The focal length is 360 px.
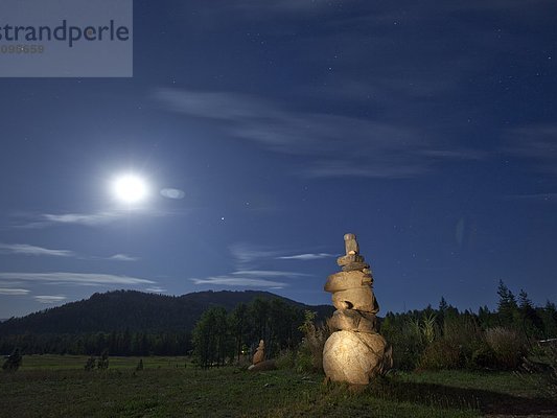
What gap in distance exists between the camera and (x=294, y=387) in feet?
38.0

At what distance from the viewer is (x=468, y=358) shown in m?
14.9

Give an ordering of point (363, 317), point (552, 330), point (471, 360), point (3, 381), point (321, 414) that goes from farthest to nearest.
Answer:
point (552, 330) > point (3, 381) > point (471, 360) > point (363, 317) > point (321, 414)

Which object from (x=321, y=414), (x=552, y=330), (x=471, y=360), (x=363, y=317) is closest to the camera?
(x=321, y=414)

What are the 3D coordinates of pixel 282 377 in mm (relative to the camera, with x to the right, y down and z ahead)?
(175, 6748, 14252)

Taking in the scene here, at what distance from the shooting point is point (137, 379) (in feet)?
60.3

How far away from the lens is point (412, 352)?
17485 mm

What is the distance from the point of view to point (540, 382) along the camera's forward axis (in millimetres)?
8536

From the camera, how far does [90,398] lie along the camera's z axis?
12.6 m

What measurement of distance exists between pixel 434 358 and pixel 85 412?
13.2 meters

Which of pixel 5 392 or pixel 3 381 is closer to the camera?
pixel 5 392

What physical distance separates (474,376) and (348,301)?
5840mm

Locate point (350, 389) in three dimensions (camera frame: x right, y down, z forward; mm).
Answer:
(1969, 4941, 9721)

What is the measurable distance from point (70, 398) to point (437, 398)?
39.6ft

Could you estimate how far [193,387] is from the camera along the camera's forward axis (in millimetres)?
13738

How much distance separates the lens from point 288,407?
8.41 m

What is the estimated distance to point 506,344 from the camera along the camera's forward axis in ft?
49.1

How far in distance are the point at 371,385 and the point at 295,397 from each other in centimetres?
211

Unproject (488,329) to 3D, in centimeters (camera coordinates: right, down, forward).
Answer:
(1018, 590, 1711)

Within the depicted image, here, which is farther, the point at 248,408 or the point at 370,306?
the point at 370,306

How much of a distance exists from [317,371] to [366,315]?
5.77m

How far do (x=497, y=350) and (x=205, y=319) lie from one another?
186ft

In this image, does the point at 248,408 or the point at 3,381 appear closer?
the point at 248,408
